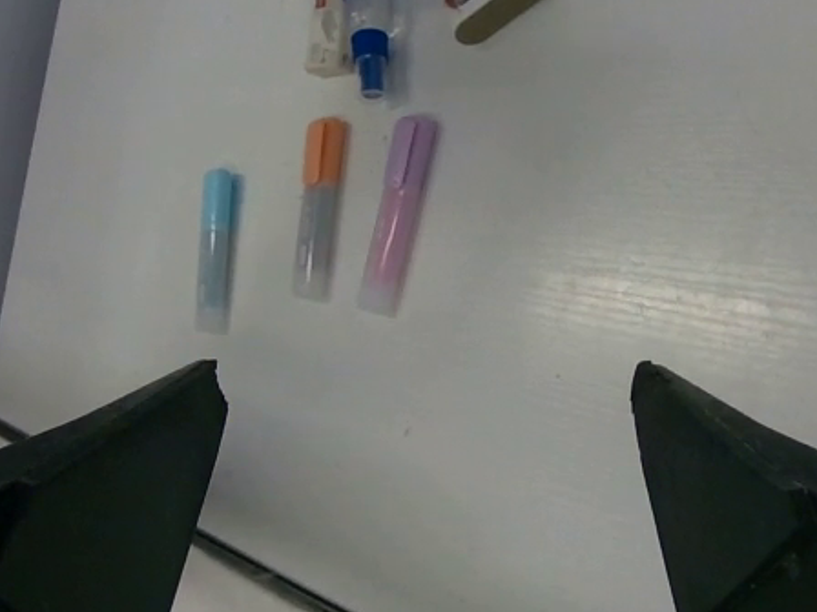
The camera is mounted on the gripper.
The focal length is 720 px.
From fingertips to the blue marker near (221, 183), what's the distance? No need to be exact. Approximately 41 cm.
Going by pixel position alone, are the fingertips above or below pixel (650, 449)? Above.
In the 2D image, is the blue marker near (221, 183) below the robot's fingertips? No.
